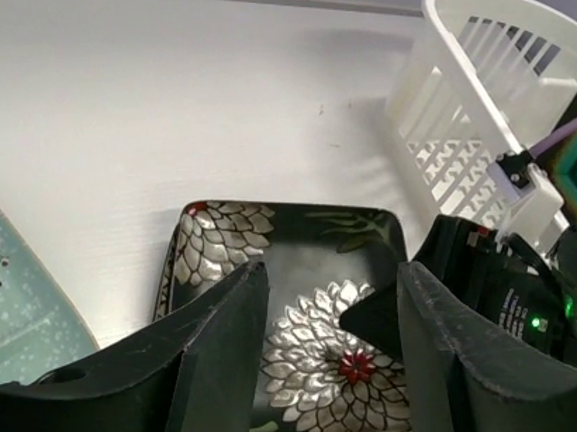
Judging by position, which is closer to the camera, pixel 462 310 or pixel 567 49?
pixel 462 310

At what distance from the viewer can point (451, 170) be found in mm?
640

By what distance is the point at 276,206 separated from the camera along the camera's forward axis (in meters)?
0.473

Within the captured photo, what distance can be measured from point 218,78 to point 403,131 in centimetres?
21.2

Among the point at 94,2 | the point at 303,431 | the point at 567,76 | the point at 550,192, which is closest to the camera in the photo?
the point at 550,192

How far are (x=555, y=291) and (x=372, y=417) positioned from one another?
181mm

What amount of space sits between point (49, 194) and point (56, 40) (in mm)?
189

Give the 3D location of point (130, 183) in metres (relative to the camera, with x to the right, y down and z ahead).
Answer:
(-0.136, -0.028, 0.496)

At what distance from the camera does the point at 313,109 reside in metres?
0.630

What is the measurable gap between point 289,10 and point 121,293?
0.462m

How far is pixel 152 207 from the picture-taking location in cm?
48.8

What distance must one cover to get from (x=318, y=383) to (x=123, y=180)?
0.242 meters

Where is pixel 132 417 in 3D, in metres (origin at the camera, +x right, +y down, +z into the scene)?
(-0.017, 0.022, 0.063)

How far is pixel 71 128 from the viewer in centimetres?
51.0

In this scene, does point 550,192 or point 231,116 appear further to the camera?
point 231,116

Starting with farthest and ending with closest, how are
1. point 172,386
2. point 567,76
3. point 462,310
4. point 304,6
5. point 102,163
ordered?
point 304,6 > point 567,76 > point 102,163 > point 462,310 > point 172,386

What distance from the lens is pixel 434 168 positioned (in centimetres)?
63.3

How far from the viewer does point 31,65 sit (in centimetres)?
53.7

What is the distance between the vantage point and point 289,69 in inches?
25.93

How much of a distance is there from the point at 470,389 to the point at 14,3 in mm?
636

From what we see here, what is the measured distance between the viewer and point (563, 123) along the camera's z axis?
619 millimetres

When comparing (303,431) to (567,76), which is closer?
(303,431)

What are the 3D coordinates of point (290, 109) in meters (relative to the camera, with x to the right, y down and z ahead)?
(0.003, -0.119, 0.618)
